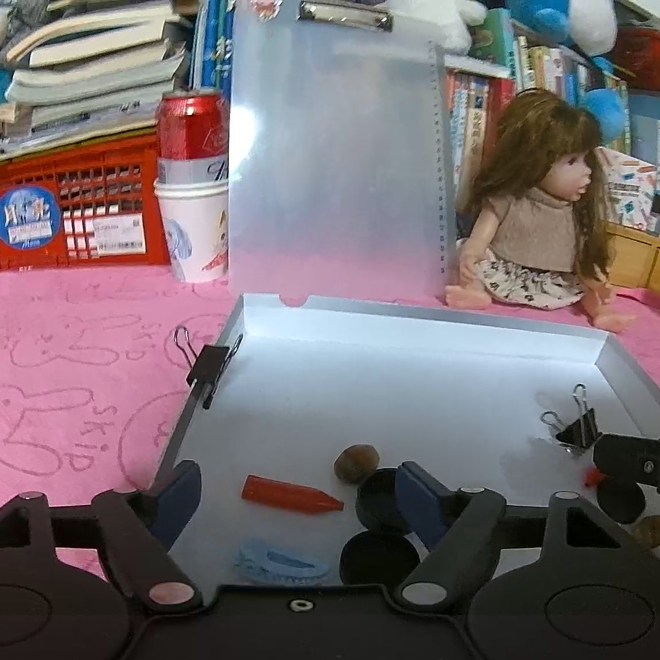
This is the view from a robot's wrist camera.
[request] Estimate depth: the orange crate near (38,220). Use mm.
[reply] 417 mm
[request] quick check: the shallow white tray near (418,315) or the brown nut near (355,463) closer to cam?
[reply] the brown nut
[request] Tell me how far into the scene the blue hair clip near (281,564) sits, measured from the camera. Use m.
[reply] 0.158 m
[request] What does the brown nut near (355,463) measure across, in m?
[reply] 0.023 m
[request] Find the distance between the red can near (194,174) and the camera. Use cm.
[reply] 33.9 cm
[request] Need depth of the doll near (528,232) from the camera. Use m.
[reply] 0.379 m
